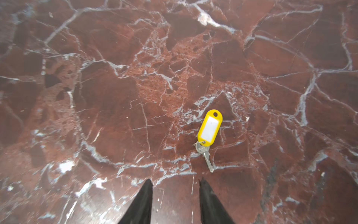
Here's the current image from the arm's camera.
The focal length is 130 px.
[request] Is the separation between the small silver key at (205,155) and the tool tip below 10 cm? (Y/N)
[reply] Y.
